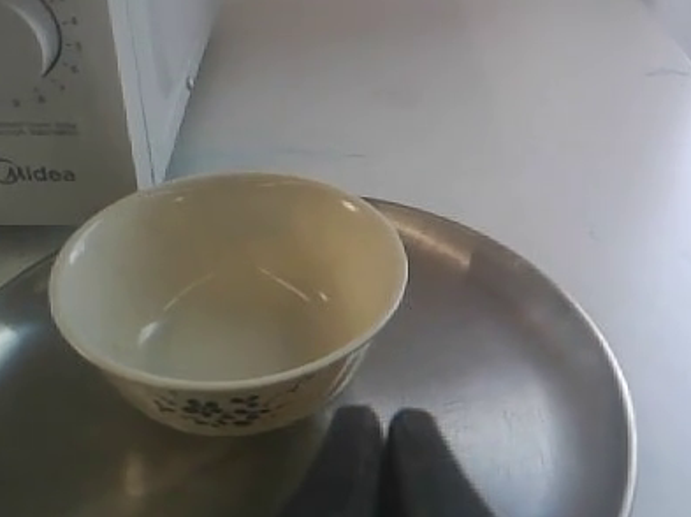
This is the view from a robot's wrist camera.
**Point to a bowl.**
(229,291)

**Camera-to-point (389,180) range? [inches]**
The photo places point (389,180) at a depth of 19.4 inches.

**I'm wondering how far point (501,489) is from point (7,463). [inches]**
Measured point to point, point (7,463) and point (501,489) are 6.9 inches apart.

